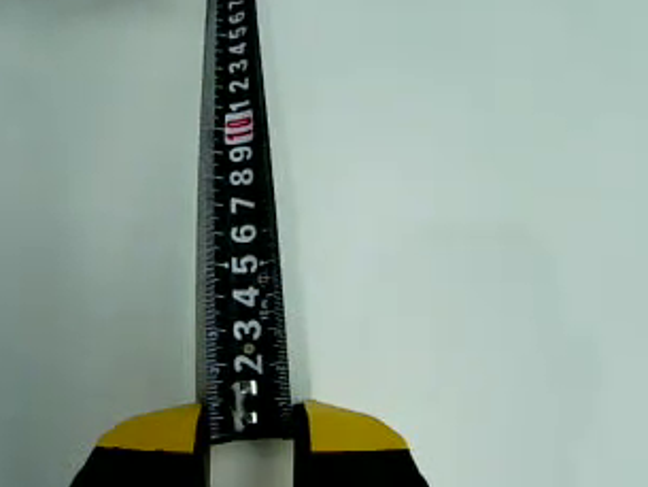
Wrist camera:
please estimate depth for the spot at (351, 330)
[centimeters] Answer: Around 14.3cm.
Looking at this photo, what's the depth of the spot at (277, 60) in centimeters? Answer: Around 17.4cm.
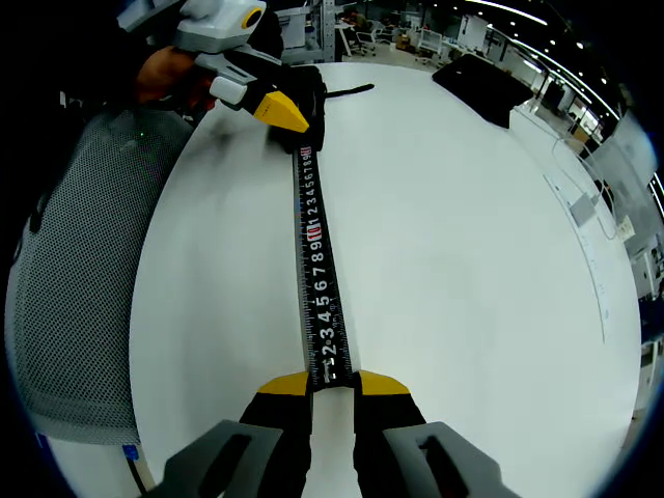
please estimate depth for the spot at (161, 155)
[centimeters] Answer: Around 21.1cm.
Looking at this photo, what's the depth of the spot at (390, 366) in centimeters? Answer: Around 12.5cm.
